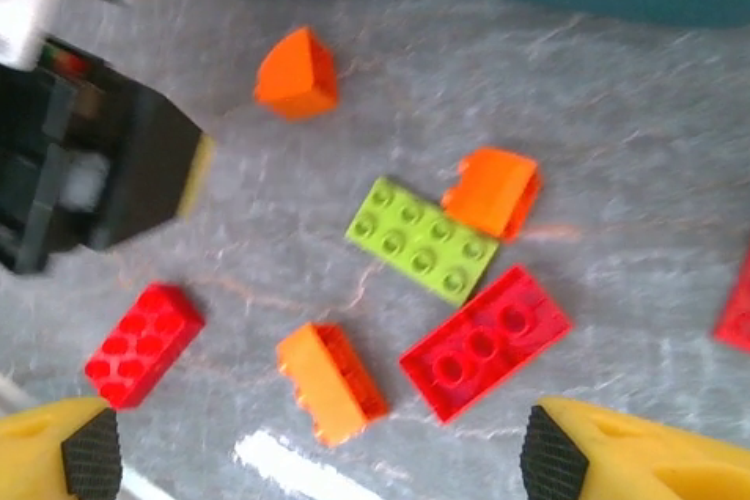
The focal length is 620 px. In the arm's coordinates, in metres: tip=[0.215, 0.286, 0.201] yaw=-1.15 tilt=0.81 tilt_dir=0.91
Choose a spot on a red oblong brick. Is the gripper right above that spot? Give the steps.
Red oblong brick: pixel (485, 341)
Where the gripper would land: (507, 378)
Gap right in the image: about -0.008 m
Gap up in the image: about 0.014 m
Image right, in the arm's axes = (cos(yaw), sin(yaw)) = (cos(-1.15), sin(-1.15)) = (0.408, -0.913)
Image up, in the arm's axes = (-sin(yaw), cos(yaw)) = (0.913, 0.408)
Move = gap right * image right + gap up * image up = -0.008 * (0.408, -0.913) + 0.014 * (0.913, 0.408) = (0.010, 0.013) m
Target = tip + move = (0.215, 0.286) + (0.010, 0.013) = (0.225, 0.299) m
Length of the move = sqrt(0.010^2 + 0.013^2) = 0.016 m
Lined up (within 0.02 m)? 0.016 < 0.02, so yes
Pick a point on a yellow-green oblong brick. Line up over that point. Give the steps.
Yellow-green oblong brick: pixel (423, 241)
Where the gripper would land: (507, 378)
Gap right in the image: about -0.033 m
Gap up in the image: about 0.058 m
Image right, in the arm's axes = (cos(yaw), sin(yaw)) = (cos(-1.15), sin(-1.15)) = (0.408, -0.913)
Image up, in the arm's axes = (-sin(yaw), cos(yaw)) = (0.913, 0.408)
Move = gap right * image right + gap up * image up = -0.033 * (0.408, -0.913) + 0.058 * (0.913, 0.408) = (0.039, 0.054) m
Target = tip + move = (0.215, 0.286) + (0.039, 0.054) = (0.254, 0.340) m
Length of the move = sqrt(0.039^2 + 0.054^2) = 0.067 m
Lined up before the move (within 0.02 m)? 0.067 >= 0.02, so no
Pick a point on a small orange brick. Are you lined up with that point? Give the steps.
Small orange brick: pixel (330, 382)
Where the gripper would land: (507, 378)
Gap right in the image: about -0.069 m
Gap up in the image: about -0.003 m
Image right, in the arm's axes = (cos(yaw), sin(yaw)) = (cos(-1.15), sin(-1.15)) = (0.408, -0.913)
Image up, in the arm's axes = (-sin(yaw), cos(yaw)) = (0.913, 0.408)
Move = gap right * image right + gap up * image up = -0.069 * (0.408, -0.913) + (-0.003) * (0.913, 0.408) = (-0.031, 0.062) m
Target = tip + move = (0.215, 0.286) + (-0.031, 0.062) = (0.184, 0.348) m
Length of the move = sqrt((-0.031)^2 + 0.062^2) = 0.069 m
Lined up (within 0.02 m)? 0.069 >= 0.02, so no
